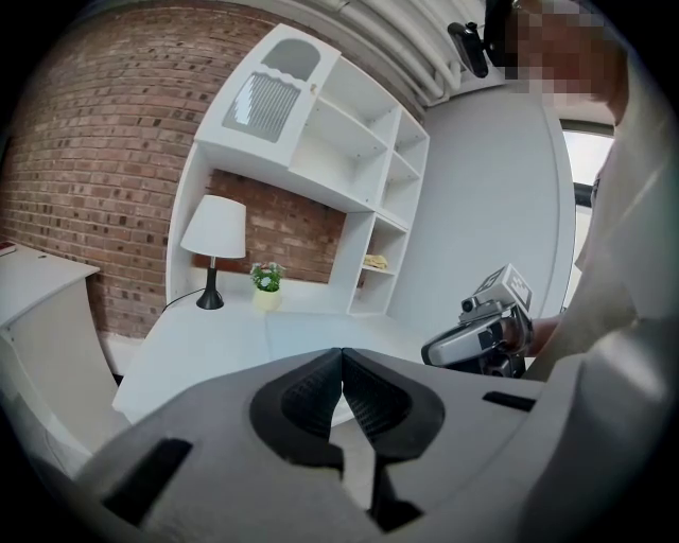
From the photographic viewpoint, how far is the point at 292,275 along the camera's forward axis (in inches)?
34.44

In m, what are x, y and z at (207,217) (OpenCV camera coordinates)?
(-0.377, -0.151, 0.360)

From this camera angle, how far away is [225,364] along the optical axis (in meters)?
0.28

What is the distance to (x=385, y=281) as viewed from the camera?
920mm

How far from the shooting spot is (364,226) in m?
0.73

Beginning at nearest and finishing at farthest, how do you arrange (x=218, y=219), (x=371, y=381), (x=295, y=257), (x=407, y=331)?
1. (x=371, y=381)
2. (x=218, y=219)
3. (x=407, y=331)
4. (x=295, y=257)

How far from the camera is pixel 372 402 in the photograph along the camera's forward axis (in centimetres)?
7.4

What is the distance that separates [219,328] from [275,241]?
50.5cm

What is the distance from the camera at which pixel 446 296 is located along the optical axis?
3.040 ft

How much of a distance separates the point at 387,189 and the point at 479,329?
3.478ft

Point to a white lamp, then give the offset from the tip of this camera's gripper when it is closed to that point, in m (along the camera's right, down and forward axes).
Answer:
[211, 239], offset (-0.370, -0.144, 0.260)

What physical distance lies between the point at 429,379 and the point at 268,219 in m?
0.84

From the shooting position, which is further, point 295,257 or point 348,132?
point 295,257

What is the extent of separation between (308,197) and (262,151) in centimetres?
36.5

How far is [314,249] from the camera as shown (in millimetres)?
906

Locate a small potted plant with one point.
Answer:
[265,283]

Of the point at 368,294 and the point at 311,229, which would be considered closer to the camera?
the point at 311,229

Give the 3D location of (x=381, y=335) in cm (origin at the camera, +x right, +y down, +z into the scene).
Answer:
(17.3, 28.0, 65.8)

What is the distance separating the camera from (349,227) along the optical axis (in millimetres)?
821
